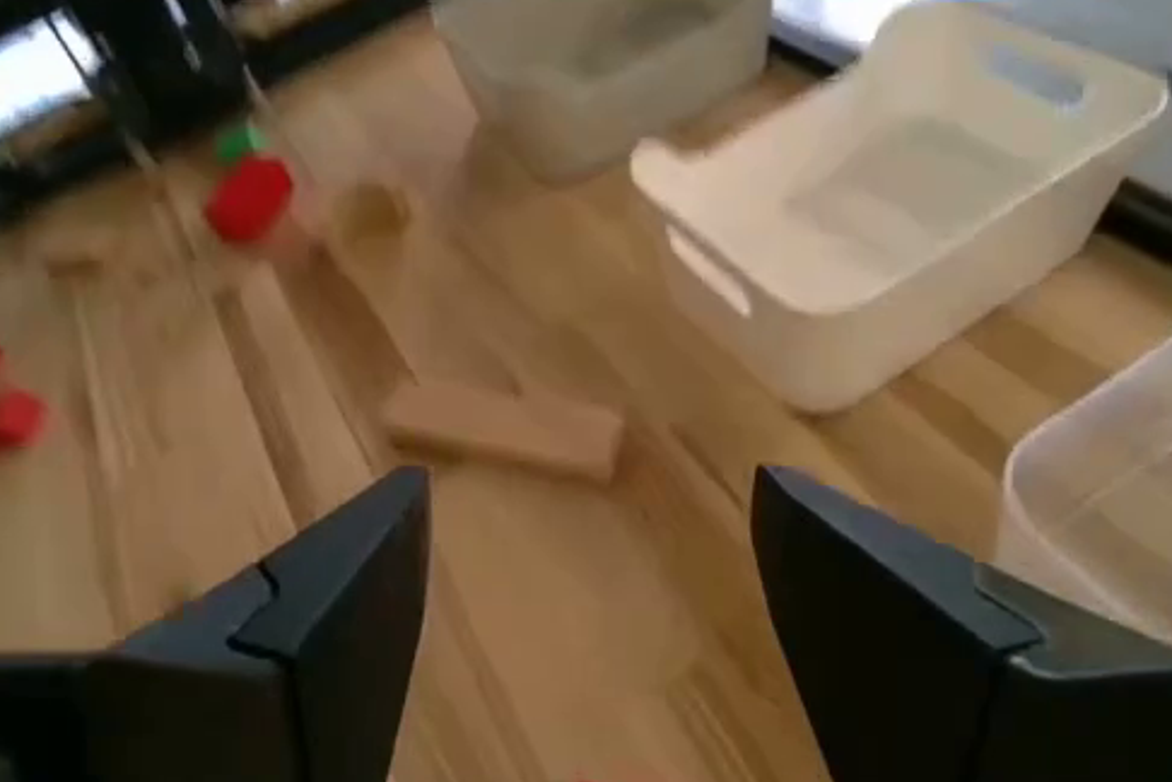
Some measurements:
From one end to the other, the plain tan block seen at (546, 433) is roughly 0.122 m.
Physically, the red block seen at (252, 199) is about 0.064 m in length.
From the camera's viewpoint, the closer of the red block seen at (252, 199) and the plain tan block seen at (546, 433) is the plain tan block.
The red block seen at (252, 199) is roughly 0.044 m across.
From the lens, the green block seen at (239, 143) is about 0.591 m away.
